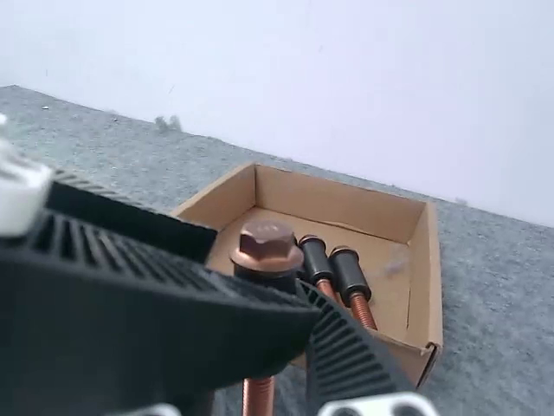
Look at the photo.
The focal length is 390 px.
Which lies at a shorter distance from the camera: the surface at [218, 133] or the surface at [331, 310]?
surface at [331, 310]
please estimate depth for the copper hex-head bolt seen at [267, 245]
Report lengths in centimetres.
9.9
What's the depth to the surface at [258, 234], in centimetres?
10.1
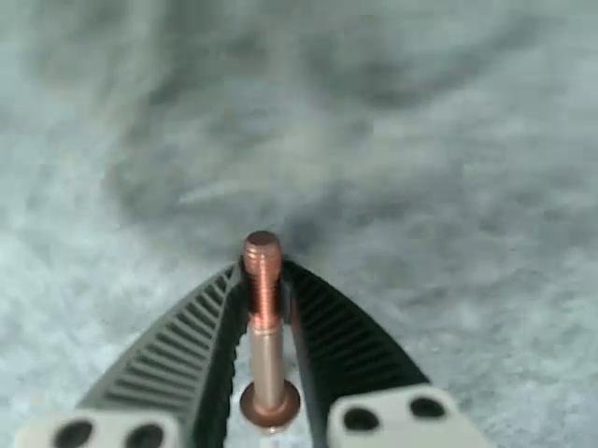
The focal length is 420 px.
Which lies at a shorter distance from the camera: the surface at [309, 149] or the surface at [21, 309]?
surface at [309, 149]
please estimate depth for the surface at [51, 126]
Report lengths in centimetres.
9.9
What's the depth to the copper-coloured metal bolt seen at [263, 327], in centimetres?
12.2
